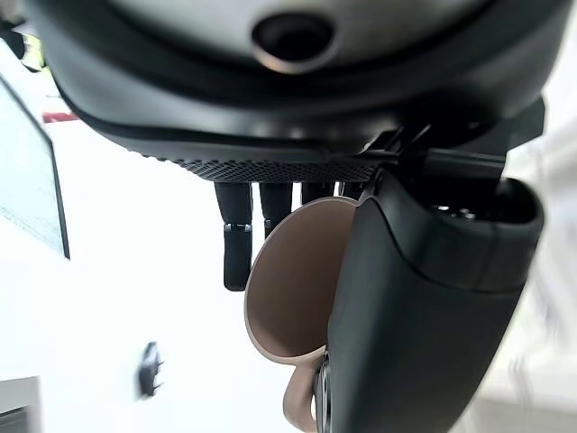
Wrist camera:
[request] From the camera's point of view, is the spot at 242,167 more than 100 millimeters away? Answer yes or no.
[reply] no
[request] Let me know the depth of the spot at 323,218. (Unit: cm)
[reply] 13.5 centimeters
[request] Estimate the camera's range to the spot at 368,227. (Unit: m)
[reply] 0.060 meters
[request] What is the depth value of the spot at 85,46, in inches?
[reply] 1.7 inches
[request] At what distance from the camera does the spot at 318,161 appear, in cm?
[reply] 6.4 centimeters
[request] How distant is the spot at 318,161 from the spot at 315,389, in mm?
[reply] 81 millimeters
